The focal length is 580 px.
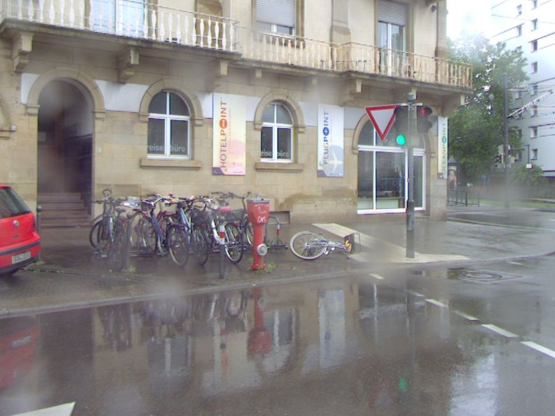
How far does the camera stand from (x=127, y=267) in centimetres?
915

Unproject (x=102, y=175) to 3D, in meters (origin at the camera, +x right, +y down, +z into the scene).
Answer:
(-4.40, -0.76, 14.08)

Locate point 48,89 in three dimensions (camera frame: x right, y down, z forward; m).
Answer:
(-7.01, -3.49, 16.96)

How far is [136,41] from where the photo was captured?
13.6 m

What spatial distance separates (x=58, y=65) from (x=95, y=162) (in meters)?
2.40

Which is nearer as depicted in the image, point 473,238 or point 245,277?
point 245,277

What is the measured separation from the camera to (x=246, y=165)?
54.9 ft

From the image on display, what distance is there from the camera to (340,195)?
749 inches

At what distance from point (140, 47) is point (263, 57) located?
414 centimetres

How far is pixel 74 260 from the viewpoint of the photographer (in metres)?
9.25

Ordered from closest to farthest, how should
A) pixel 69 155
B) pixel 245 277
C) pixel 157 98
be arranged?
1. pixel 245 277
2. pixel 69 155
3. pixel 157 98

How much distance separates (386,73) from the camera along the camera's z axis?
1877cm

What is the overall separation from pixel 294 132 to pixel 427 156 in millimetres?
6269

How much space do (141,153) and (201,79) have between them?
8.83 feet

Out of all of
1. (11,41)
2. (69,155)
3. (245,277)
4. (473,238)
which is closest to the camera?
(245,277)

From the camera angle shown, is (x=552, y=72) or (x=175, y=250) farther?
(x=552, y=72)

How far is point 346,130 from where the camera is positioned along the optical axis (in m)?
19.1

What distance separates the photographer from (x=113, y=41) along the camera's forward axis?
1360 centimetres

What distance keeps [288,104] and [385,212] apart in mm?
5359

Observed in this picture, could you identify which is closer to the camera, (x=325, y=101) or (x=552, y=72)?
(x=325, y=101)

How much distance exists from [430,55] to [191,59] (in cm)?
1013

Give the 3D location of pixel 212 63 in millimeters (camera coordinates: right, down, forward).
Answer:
(-1737, -3726, 15174)

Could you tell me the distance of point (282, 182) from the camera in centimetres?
1757
